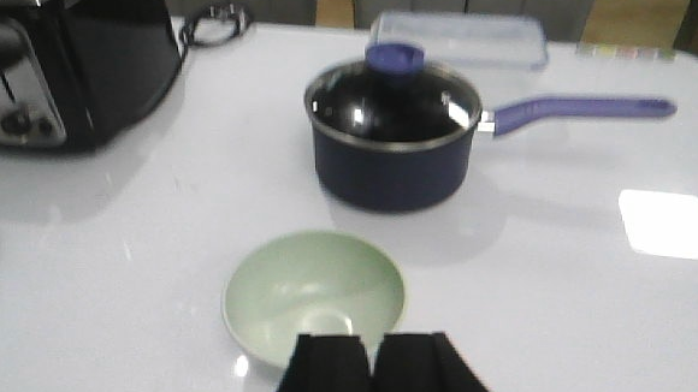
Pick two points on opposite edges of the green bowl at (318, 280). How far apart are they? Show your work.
True size ~ 13.5 cm
Opposite edges: (224, 313), (401, 277)
Size in pixels = sqrt((401 - 224)**2 + (313 - 277)**2) = 181 px
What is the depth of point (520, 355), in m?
0.467
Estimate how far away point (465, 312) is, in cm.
49.8
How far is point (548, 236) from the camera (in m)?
0.566
